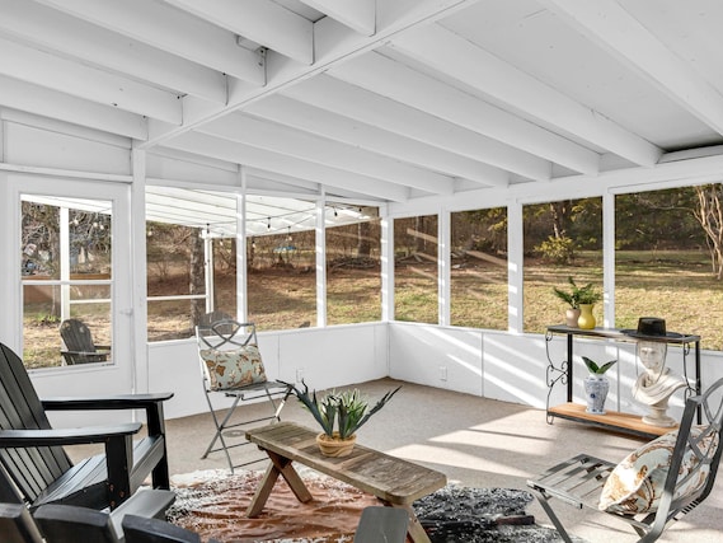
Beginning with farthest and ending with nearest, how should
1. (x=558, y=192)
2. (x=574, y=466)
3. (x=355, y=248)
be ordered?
(x=355, y=248) > (x=558, y=192) > (x=574, y=466)

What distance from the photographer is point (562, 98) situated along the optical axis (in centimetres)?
345

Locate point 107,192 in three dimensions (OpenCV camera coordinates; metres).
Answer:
(-2.13, -0.66, 4.51)

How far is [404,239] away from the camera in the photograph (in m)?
6.85

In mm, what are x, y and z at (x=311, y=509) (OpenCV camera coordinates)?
(-279, 1334, 3035)

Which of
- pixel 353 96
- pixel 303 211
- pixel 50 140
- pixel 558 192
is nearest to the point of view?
pixel 353 96

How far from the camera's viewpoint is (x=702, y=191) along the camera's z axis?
455 centimetres

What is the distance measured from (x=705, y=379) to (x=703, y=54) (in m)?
2.72

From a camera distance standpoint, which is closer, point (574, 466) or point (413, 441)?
point (574, 466)

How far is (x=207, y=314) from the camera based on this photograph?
465 cm

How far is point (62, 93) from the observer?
3.78 metres

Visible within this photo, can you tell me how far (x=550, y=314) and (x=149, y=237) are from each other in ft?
13.4

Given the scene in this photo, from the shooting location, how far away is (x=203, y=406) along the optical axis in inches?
202

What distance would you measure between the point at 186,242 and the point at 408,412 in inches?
115

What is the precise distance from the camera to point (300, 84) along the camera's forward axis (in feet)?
10.7

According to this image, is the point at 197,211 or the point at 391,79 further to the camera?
the point at 197,211

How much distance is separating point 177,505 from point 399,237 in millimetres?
4474

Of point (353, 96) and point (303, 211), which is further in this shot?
point (303, 211)

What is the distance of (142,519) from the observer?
76cm

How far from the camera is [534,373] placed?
5383 mm

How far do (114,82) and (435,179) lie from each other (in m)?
3.42

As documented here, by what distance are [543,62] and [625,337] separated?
2.44 meters

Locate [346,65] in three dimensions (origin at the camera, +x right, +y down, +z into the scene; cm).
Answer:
(-8, -109, 287)
